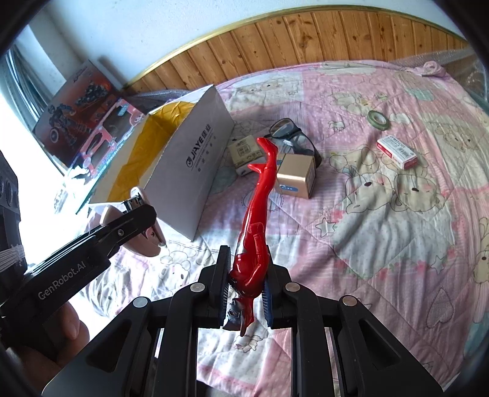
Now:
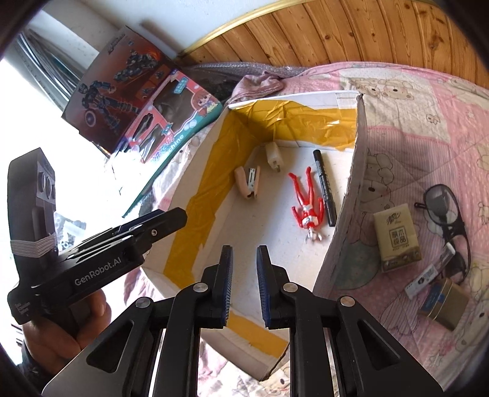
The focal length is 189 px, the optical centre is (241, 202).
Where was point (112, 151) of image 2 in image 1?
[69, 164]
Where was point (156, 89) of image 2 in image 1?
[105, 113]
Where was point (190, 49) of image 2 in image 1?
[132, 82]
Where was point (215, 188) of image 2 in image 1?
[139, 162]
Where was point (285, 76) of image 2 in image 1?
hidden
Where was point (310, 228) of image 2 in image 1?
hidden
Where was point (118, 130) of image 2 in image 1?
[75, 146]
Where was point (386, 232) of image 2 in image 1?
[235, 150]
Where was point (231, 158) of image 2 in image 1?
[150, 145]
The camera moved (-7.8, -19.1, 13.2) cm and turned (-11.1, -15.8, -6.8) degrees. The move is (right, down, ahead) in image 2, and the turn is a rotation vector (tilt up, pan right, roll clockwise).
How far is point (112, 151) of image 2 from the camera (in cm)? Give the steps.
Match in image 1: (69, 164)
Lens distortion: too large to triangulate
Estimated depth ≈ 62.3 cm
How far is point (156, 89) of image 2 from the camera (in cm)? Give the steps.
Match in image 1: (105, 113)
Lens distortion: too large to triangulate
Estimated depth ≈ 55.4 cm
